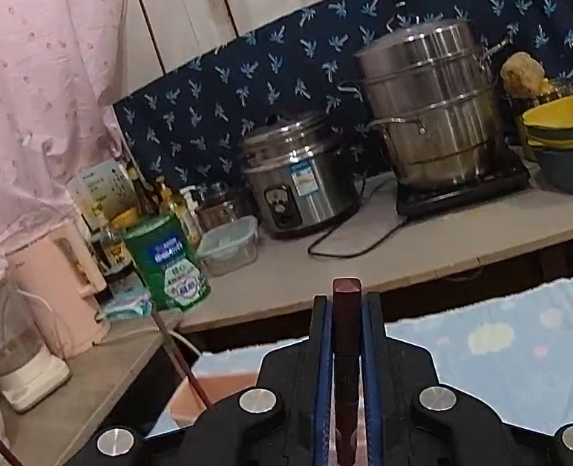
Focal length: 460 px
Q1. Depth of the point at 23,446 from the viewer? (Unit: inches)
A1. 22.6 inches

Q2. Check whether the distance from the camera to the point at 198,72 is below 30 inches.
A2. no

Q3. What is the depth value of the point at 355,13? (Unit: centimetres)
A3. 111.2 centimetres

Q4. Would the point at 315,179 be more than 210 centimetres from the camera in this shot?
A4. no

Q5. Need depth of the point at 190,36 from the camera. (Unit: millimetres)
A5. 1363 millimetres

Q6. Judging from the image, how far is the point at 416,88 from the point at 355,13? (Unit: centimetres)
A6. 43.5 centimetres

